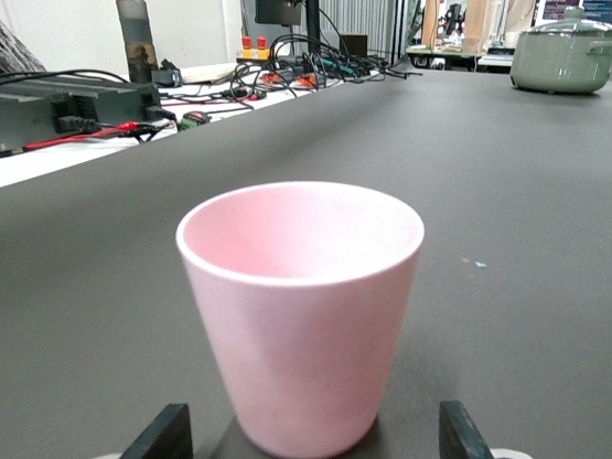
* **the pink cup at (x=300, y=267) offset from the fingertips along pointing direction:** 1.2 cm
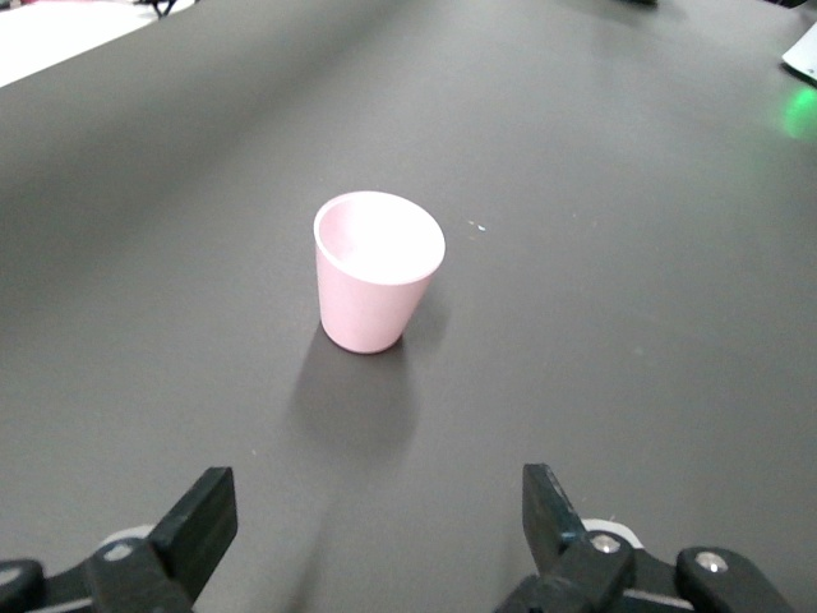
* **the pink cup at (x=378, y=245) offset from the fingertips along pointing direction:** 16.8 cm
